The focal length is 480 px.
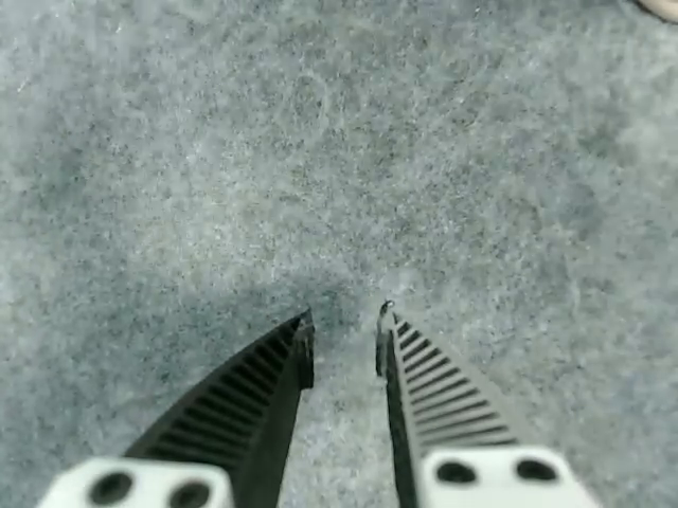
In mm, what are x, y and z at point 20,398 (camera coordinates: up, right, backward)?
(-52, -115, -173)

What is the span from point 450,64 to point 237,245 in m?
0.08

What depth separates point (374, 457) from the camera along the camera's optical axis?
0.15m

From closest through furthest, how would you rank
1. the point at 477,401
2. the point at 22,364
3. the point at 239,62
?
the point at 477,401, the point at 239,62, the point at 22,364

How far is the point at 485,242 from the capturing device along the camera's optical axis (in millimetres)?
136

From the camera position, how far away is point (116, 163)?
0.16m

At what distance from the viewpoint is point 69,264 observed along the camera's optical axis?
166mm

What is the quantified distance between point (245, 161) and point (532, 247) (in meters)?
0.09

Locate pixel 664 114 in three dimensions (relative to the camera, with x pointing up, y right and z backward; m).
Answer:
(0.036, 0.085, -0.125)

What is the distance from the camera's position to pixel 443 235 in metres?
0.14

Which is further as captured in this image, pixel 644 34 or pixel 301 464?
pixel 301 464

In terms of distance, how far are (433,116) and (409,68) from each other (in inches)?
0.62

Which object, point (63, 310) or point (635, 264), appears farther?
point (63, 310)

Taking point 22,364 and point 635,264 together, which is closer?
point 635,264

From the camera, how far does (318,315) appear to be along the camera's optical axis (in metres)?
0.15

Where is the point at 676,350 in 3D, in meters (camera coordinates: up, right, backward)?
(-0.026, 0.090, -0.127)

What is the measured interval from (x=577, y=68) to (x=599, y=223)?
42 millimetres

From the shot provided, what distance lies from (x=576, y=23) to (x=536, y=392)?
0.10m

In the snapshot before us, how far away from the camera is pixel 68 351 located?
16.7 centimetres

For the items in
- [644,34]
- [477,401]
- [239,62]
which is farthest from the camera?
[239,62]

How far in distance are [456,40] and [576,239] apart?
6.5cm

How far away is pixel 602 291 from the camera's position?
0.428ft

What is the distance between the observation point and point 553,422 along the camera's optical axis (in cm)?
13.5
